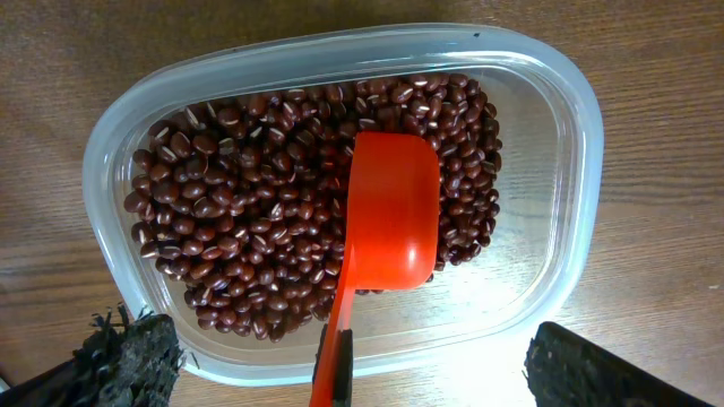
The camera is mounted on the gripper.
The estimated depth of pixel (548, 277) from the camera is 14 cm.
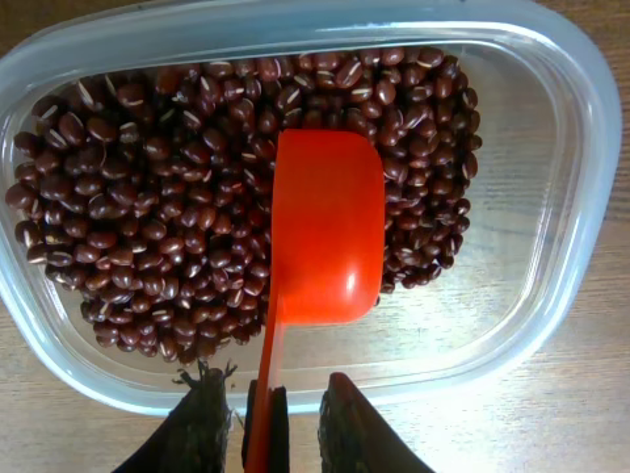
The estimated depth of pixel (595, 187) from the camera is 11 cm.
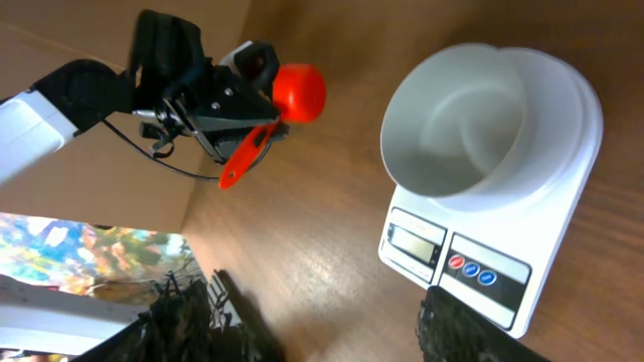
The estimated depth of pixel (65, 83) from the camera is 31 cm.
